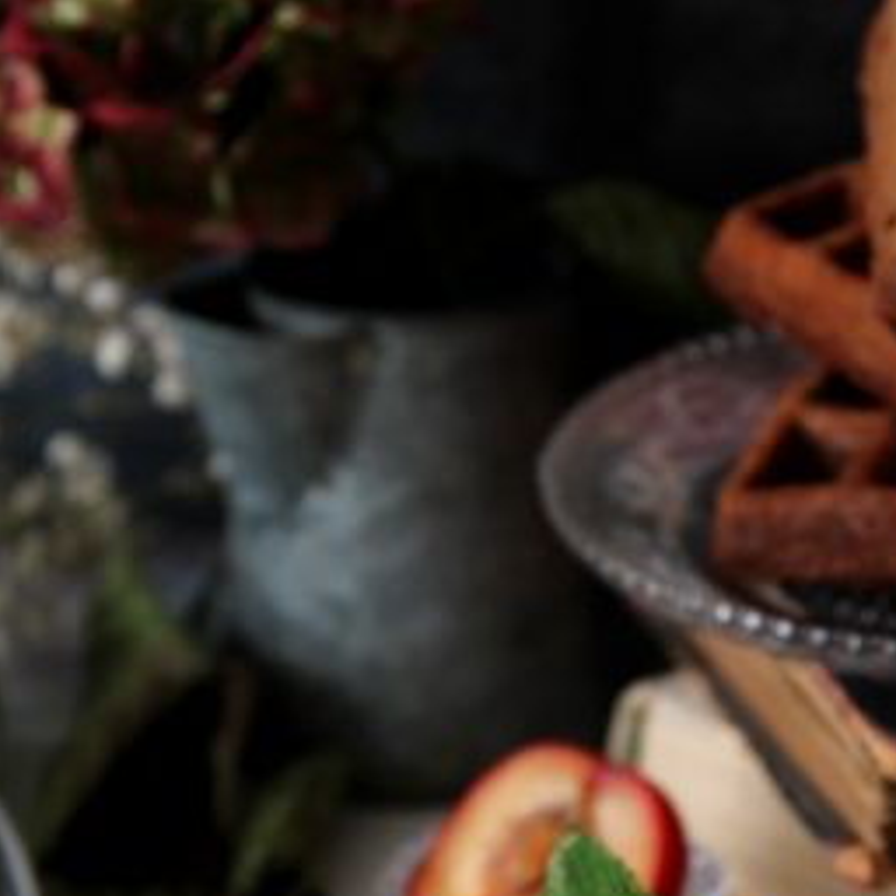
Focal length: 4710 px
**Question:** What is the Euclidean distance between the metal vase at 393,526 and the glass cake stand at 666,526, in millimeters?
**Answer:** 85

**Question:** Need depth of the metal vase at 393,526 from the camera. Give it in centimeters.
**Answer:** 105.8

